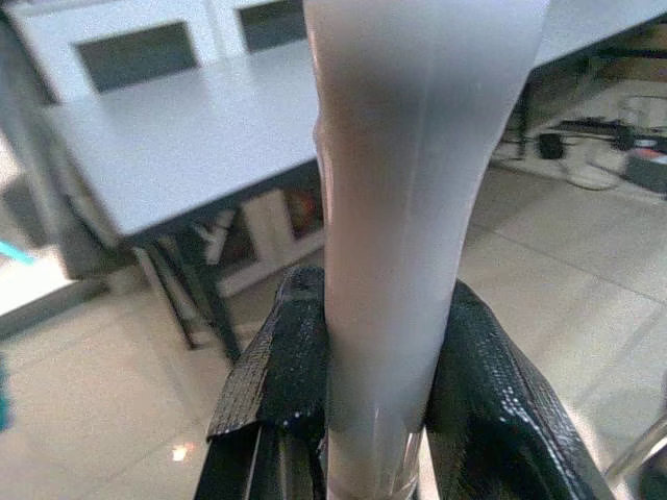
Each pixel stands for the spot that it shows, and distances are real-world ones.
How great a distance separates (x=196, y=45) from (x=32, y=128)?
0.38 meters

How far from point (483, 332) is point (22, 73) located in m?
1.05

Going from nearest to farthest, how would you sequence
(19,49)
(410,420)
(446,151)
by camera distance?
(446,151) → (410,420) → (19,49)

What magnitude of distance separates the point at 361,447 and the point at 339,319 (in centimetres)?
2.9

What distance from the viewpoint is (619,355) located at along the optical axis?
0.83 m

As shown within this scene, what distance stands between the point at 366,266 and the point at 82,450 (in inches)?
40.22

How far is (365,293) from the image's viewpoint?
0.206 ft

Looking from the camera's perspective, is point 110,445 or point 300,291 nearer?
point 300,291

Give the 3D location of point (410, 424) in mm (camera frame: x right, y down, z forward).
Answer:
(14, 32, 78)

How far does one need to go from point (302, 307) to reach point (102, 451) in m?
0.98

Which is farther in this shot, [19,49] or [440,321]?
[19,49]

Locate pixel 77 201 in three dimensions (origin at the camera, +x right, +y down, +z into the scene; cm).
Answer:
(-56.3, -10.8, 91.8)

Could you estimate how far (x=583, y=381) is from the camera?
2.638 ft

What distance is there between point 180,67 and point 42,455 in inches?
33.88

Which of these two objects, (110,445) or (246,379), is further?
(110,445)

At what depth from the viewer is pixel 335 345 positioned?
0.07 meters

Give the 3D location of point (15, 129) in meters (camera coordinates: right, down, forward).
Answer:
(-0.643, -0.244, 0.843)

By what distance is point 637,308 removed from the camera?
89.6 cm

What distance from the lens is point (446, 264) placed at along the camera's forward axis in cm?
6.3

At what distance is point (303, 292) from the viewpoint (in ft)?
0.24

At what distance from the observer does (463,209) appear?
0.197 ft

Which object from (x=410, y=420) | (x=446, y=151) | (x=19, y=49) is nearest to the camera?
(x=446, y=151)

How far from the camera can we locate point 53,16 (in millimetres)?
819
